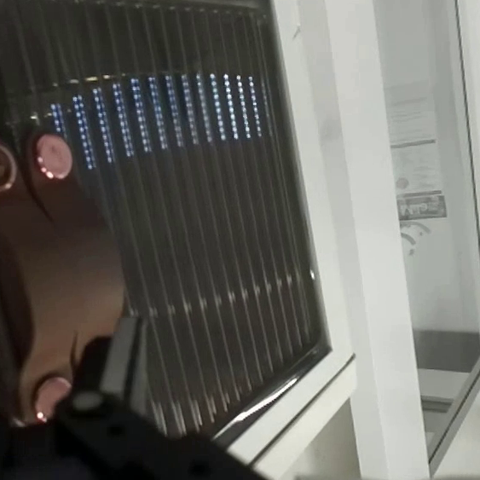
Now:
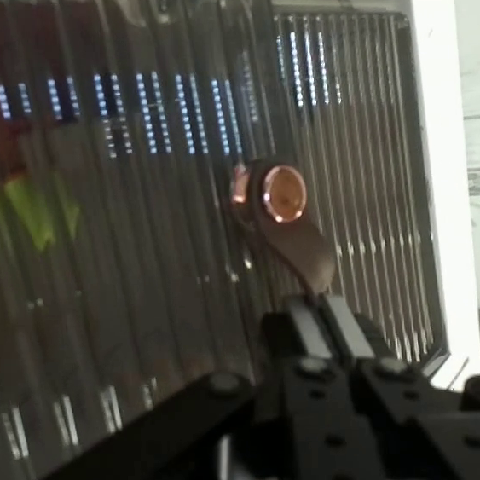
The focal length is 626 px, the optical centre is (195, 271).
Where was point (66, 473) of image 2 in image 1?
on the gripper
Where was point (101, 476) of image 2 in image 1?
on the gripper
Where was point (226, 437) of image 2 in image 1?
on the gripper
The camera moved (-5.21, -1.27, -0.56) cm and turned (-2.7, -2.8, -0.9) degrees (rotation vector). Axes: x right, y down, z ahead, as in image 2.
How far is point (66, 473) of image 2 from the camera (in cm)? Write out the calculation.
Same point in image 1: it moves with the camera, so can't triangulate
Depth ≈ 9.6 cm
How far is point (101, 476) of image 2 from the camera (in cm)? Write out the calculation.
Same point in image 1: it moves with the camera, so can't triangulate
Depth ≈ 9.5 cm
